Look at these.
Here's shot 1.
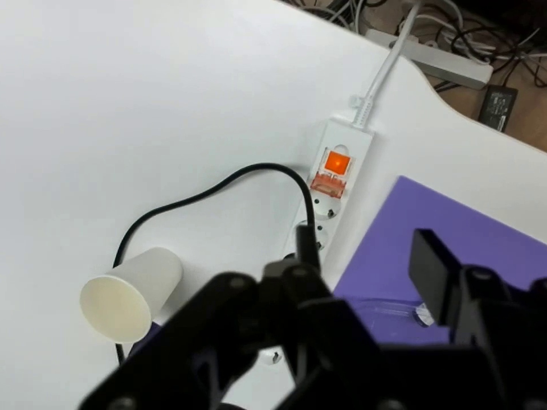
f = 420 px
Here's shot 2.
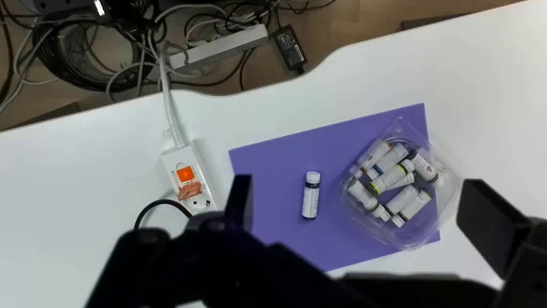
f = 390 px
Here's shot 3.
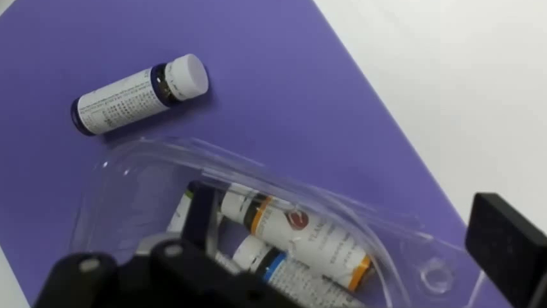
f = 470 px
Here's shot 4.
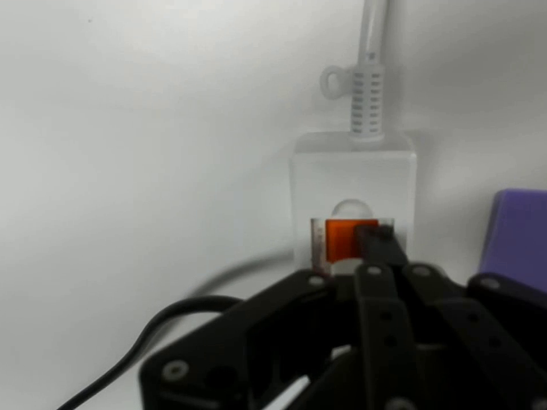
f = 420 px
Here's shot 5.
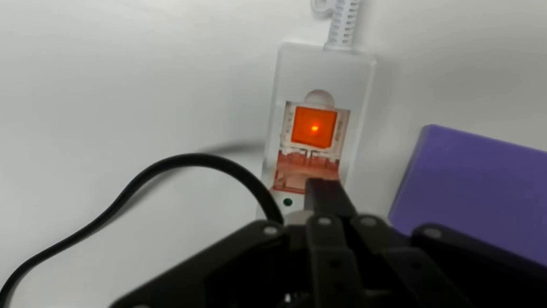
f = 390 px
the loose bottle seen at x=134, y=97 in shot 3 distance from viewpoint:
25.4 cm
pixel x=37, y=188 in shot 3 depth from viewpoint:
30.8 cm
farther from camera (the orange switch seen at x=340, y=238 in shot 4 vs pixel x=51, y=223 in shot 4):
Pixel x=51, y=223 in shot 4
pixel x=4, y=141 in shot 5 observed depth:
26.9 cm
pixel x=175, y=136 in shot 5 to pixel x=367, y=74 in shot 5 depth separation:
6.2 cm
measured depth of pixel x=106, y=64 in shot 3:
28.6 cm
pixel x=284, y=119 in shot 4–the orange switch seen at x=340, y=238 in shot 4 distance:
6.3 cm
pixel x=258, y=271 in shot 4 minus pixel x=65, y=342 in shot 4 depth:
-4.2 cm
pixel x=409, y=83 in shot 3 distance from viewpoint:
22.9 cm
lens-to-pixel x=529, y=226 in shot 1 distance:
43.4 cm
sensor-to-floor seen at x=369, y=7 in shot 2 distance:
130.8 cm
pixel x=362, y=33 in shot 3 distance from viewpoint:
23.5 cm
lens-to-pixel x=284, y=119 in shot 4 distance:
19.5 cm
